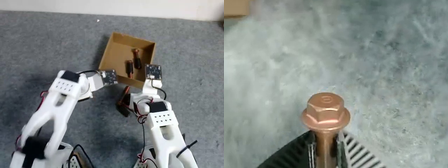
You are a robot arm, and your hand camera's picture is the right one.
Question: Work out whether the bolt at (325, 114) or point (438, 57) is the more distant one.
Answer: Point (438, 57) is farther.

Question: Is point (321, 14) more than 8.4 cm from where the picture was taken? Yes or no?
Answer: yes

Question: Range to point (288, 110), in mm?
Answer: Roughly 179 mm from the viewpoint.

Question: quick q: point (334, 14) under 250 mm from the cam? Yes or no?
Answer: yes

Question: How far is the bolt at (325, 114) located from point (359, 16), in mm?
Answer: Close to 65 mm.

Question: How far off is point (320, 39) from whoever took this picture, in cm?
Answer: Depth: 16.1 cm.

